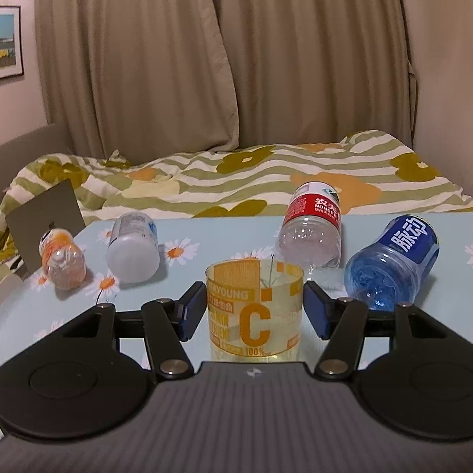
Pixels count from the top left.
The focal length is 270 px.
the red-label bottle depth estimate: 23.7 cm.
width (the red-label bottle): 5.9 cm.
